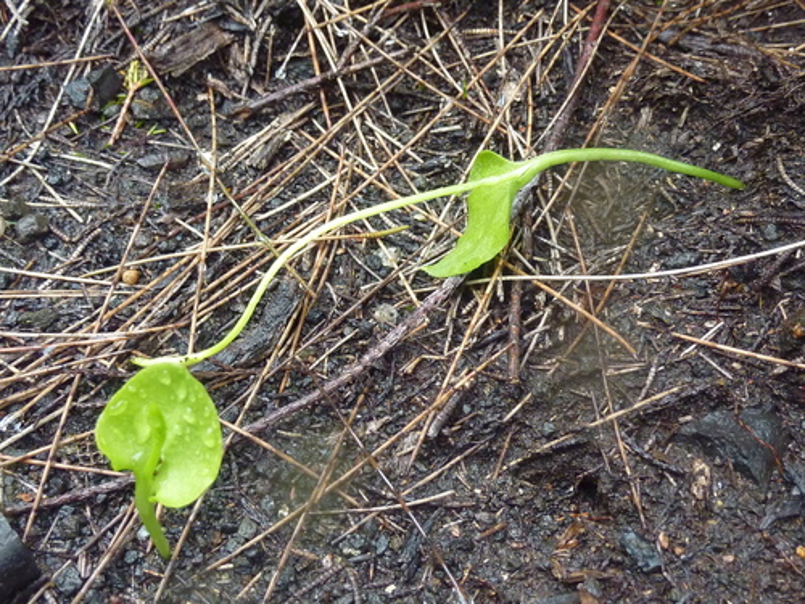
Measured across, the heart-shaped leaf at x=163, y=437 comes to 2.1 centimeters.
At full length, the pale green stem at x=448, y=192 measures close to 12.8 centimeters.
The estimate for the length of the dark stone at x=741, y=440 is 1.9 centimeters.
Judging from the image, the heart-shaped leaf at x=163, y=437 is about 3.3 centimeters long.
The distance from the heart-shaped leaf at x=163, y=437 to the pale green stem at x=448, y=192 is 7.6 centimeters.
